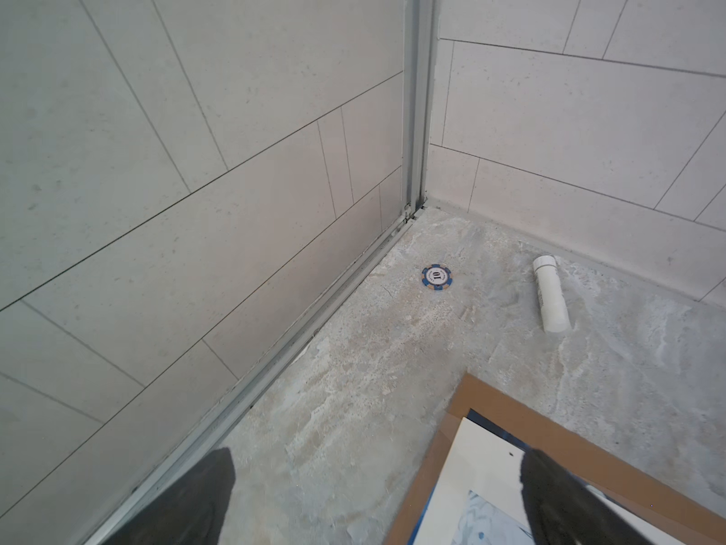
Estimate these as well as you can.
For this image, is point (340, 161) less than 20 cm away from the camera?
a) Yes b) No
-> b)
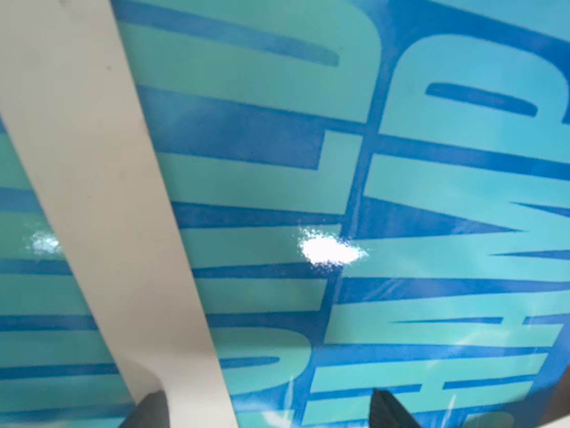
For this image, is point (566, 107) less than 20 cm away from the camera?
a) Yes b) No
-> a)
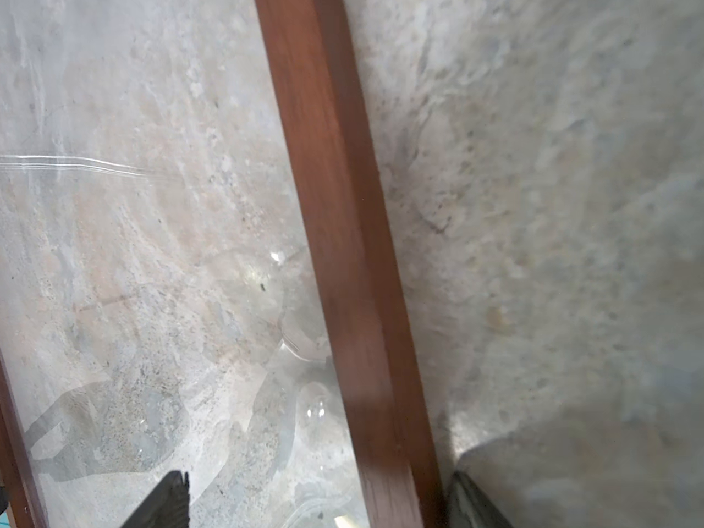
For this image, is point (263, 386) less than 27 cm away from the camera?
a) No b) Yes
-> b)
